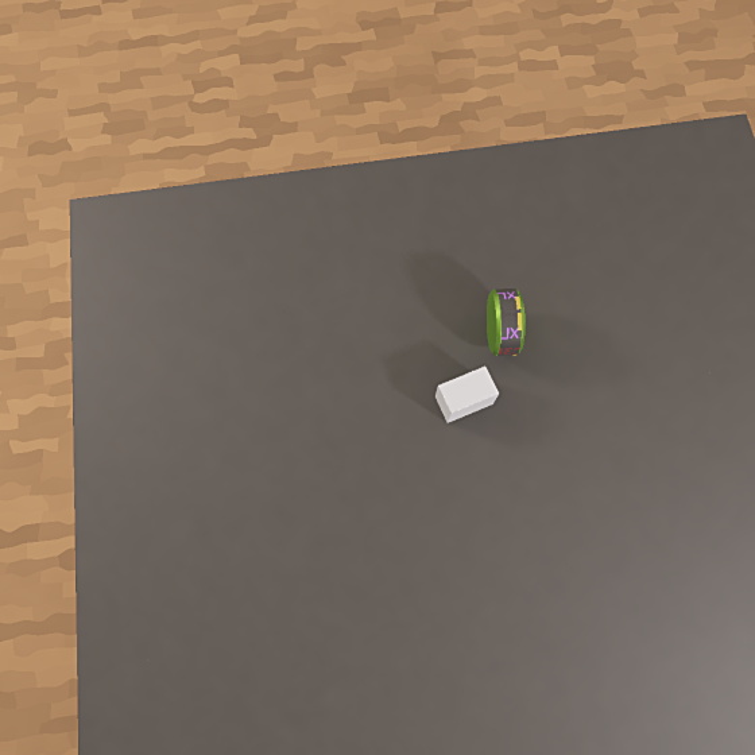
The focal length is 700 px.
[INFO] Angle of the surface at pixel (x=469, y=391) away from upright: 90°
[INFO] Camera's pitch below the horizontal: 73°
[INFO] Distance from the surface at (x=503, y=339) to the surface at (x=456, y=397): 4 inches
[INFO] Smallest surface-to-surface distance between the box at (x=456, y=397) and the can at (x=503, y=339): 1 inch
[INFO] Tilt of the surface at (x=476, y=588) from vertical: 90°
